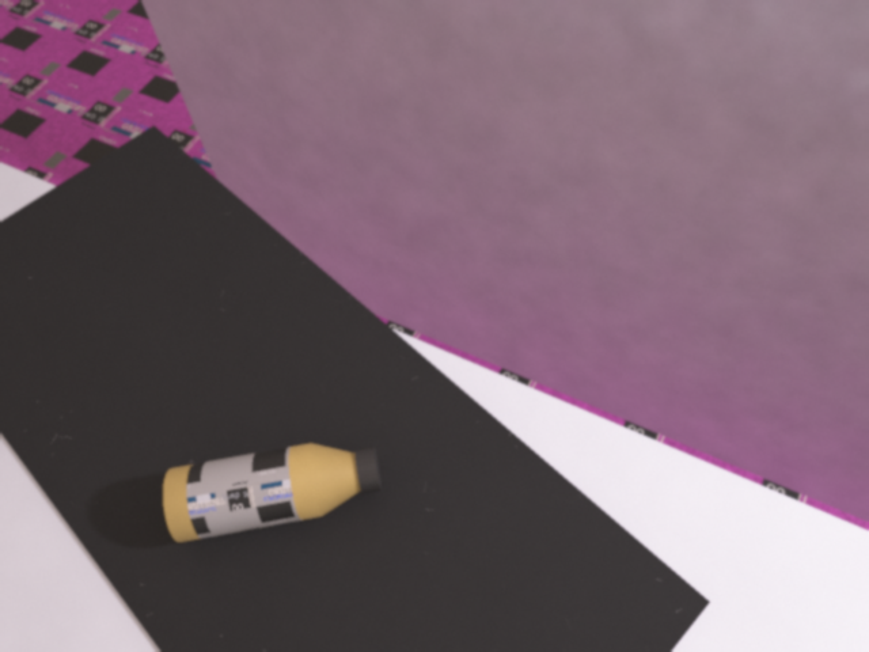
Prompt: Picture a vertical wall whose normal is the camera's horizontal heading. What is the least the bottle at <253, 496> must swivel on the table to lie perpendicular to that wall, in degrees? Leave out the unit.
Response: 85

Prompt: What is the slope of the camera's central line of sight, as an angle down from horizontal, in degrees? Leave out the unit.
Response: 58

